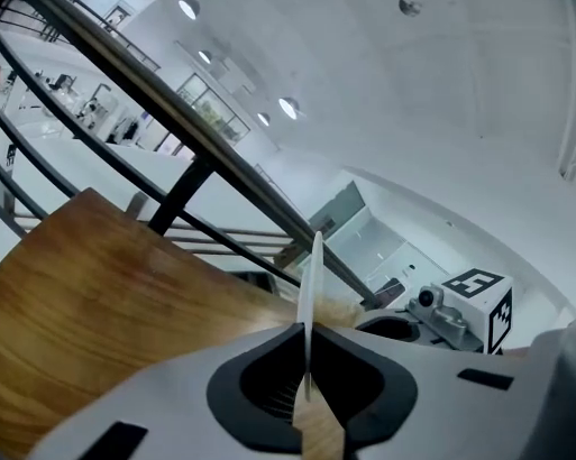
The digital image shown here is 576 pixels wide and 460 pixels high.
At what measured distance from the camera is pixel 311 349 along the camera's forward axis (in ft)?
0.294

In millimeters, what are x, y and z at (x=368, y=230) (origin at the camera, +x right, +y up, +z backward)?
(2078, 1, -4092)

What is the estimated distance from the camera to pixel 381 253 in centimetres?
359.4

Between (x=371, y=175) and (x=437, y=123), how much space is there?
58.07 inches

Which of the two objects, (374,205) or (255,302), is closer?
(255,302)

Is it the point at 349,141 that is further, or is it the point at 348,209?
the point at 348,209

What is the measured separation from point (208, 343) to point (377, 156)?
9.876 feet

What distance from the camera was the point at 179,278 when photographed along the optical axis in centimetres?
35.8

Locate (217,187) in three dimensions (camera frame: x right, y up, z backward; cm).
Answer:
(-84.5, 50.5, -196.2)

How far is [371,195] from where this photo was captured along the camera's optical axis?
12.758ft

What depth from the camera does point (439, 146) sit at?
5.657ft

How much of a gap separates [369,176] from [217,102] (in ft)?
18.658

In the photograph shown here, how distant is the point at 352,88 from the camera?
2.754m

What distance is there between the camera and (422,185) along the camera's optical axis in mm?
1651

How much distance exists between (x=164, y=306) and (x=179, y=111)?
17.17 inches

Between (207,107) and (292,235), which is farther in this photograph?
(207,107)

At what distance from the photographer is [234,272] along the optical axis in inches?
90.07
